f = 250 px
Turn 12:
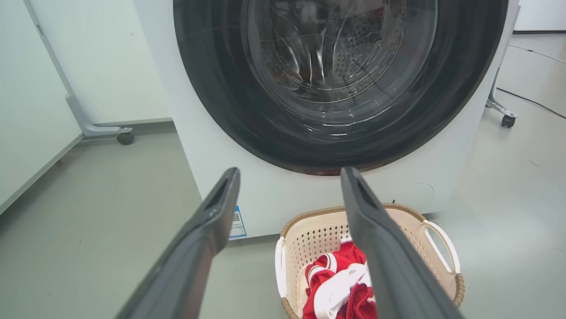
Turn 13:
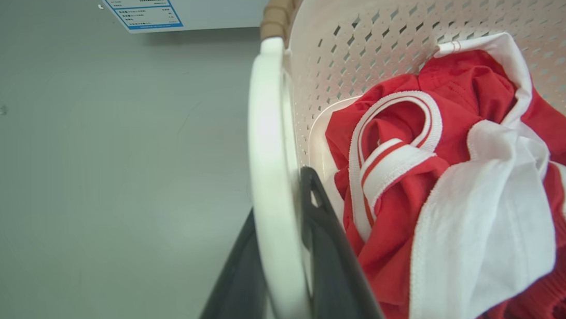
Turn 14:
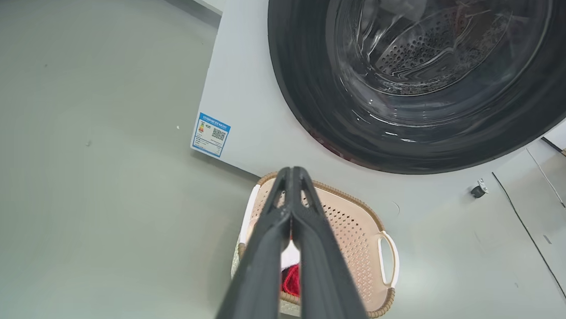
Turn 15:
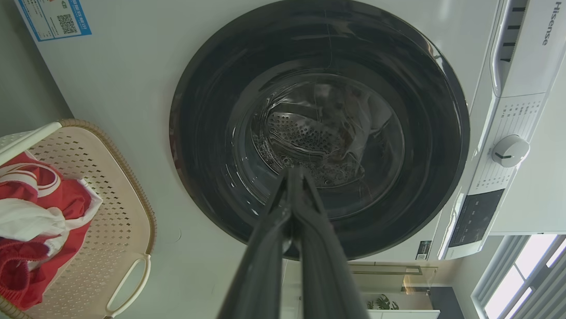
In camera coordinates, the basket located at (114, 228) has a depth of 49 centimeters.
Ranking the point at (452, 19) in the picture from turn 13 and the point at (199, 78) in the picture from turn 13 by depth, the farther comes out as the point at (199, 78) in the picture from turn 13.
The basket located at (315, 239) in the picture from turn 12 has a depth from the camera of 54 centimeters.
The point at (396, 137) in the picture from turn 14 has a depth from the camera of 46 centimeters.
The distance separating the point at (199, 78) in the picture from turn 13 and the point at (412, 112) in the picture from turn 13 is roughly 20 centimeters.
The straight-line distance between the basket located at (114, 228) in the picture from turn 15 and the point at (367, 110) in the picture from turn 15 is 52 centimeters.
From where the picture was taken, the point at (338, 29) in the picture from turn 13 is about 15 centimeters away.
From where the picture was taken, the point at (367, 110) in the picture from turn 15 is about 41 centimeters away.
